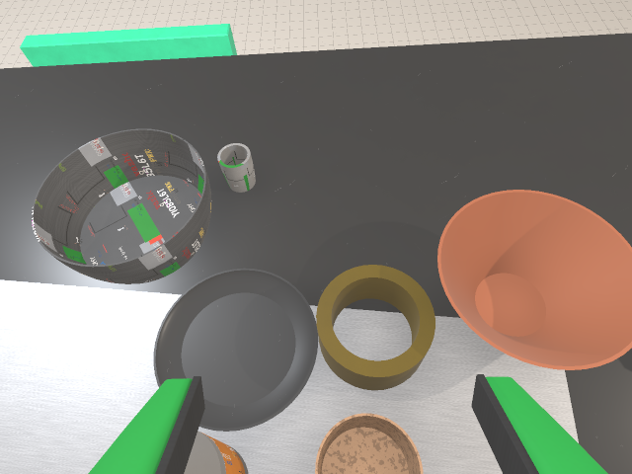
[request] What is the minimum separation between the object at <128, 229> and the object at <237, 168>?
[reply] 2cm
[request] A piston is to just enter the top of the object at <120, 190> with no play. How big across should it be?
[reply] 17cm
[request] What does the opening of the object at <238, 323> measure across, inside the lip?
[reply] 15cm
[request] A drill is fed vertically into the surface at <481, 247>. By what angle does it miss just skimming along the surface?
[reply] 33°
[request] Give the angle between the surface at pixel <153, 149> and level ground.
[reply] 80°
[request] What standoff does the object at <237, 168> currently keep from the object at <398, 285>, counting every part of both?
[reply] 17cm
